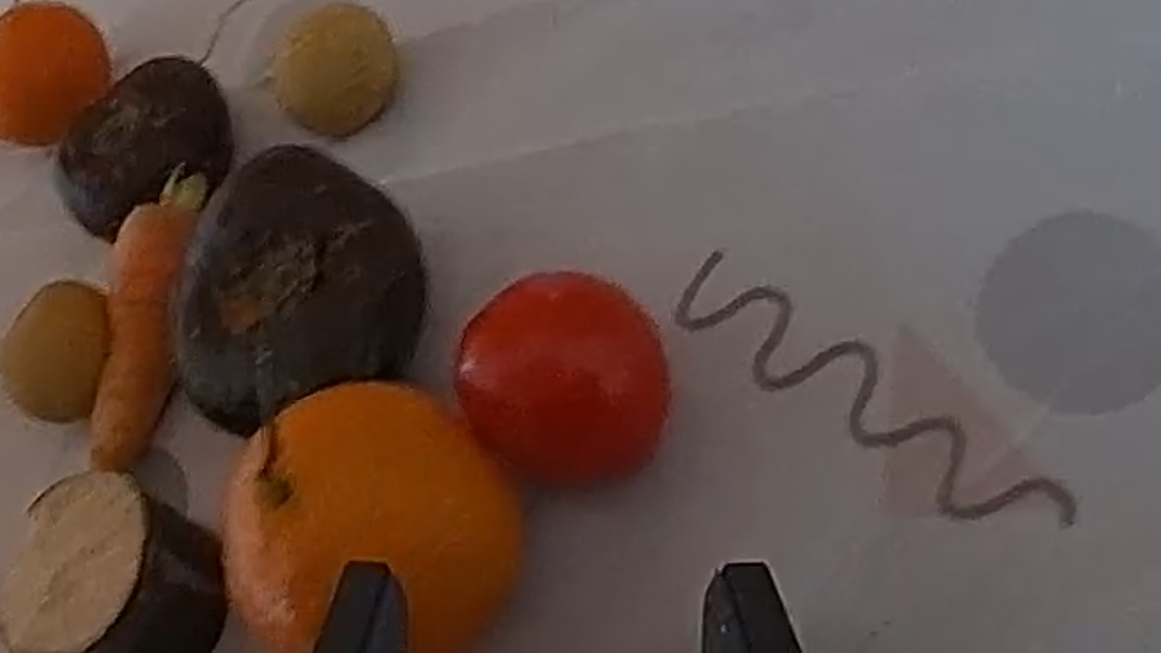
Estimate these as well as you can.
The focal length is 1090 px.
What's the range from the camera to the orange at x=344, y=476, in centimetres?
Measured from the camera, the orange at x=344, y=476 is 13.1 centimetres away.
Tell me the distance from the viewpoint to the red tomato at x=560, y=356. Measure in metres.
From where the picture was taken, the red tomato at x=560, y=356 is about 0.143 metres away.
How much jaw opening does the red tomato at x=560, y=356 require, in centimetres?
The real width of the red tomato at x=560, y=356 is roughly 2.9 centimetres.
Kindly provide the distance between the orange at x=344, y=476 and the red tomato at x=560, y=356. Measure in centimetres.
The Euclidean distance from the orange at x=344, y=476 to the red tomato at x=560, y=356 measures 3.2 centimetres.
